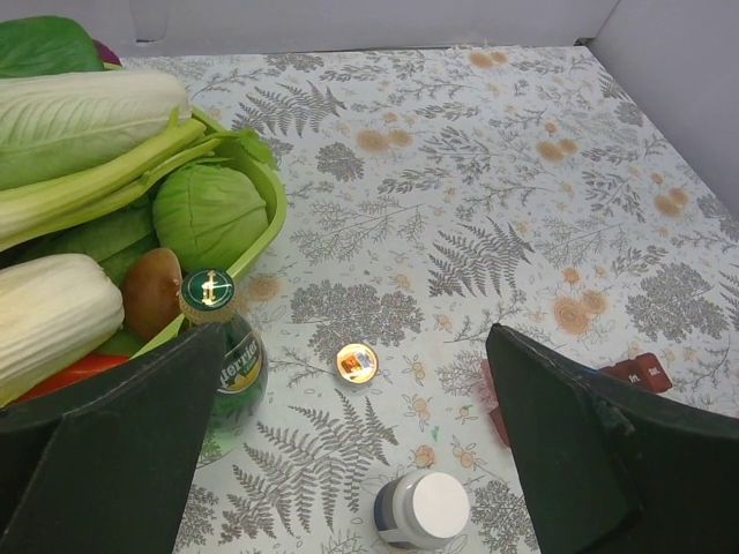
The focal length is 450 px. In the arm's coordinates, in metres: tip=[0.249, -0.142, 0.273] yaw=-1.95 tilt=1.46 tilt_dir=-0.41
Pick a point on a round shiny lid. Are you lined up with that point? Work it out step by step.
Round shiny lid: pixel (358, 364)
Where the gripper would land if lowered straight down: (282, 475)
Gap right in the image ≈ 0.057 m
Gap up in the image ≈ 0.093 m
Image right, in the arm's axes = (cos(yaw), sin(yaw)) = (cos(-1.95), sin(-1.95)) = (-0.370, -0.929)
Image up, in the arm's axes = (-sin(yaw), cos(yaw)) = (0.929, -0.370)
Move = gap right × image right + gap up × image up = 0.057 × (-0.370, -0.929) + 0.093 × (0.929, -0.370) = (0.065, -0.087) m
Target = tip + move = (0.249, -0.142) + (0.065, -0.087) = (0.314, -0.229) m
Length of the move = √(0.065² + (-0.087)²) = 0.109 m
Lined up (within 0.02 m)? 0.109 ≥ 0.02, so no
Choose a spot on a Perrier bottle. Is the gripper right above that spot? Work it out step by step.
Perrier bottle: pixel (209, 300)
Where the gripper would land if lowered straight down: (282, 475)
Gap right in the image ≈ -0.056 m
Gap up in the image ≈ 0.044 m
Image right, in the arm's axes = (cos(yaw), sin(yaw)) = (cos(-1.95), sin(-1.95)) = (-0.370, -0.929)
Image up, in the arm's axes = (-sin(yaw), cos(yaw)) = (0.929, -0.370)
Move = gap right × image right + gap up × image up = -0.056 × (-0.370, -0.929) + 0.044 × (0.929, -0.370) = (0.062, 0.036) m
Target = tip + move = (0.249, -0.142) + (0.062, 0.036) = (0.311, -0.106) m
Length of the move = √(0.062² + 0.036²) = 0.072 m
Lined up (within 0.02 m)? 0.072 ≥ 0.02, so no
